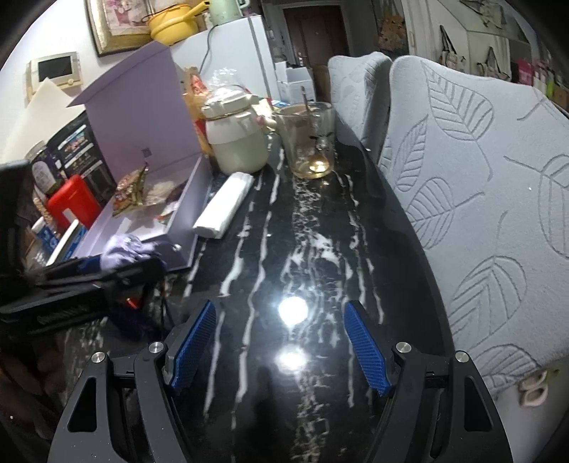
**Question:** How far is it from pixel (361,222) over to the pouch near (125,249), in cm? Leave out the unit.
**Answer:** 25

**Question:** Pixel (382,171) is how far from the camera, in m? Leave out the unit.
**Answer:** 0.36

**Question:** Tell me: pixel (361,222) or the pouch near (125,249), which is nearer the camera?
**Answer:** pouch near (125,249)

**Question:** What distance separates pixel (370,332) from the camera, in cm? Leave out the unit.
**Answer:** 9

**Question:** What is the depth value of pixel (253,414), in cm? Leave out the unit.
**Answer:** 13

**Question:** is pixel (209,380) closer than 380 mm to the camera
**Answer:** yes

